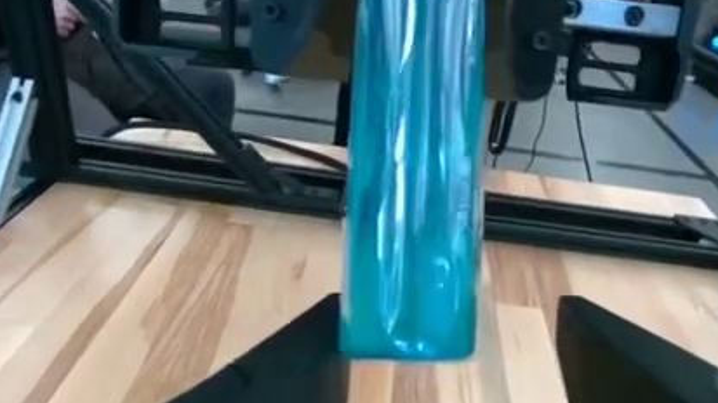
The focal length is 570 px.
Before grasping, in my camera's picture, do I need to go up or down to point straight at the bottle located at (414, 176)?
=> Up
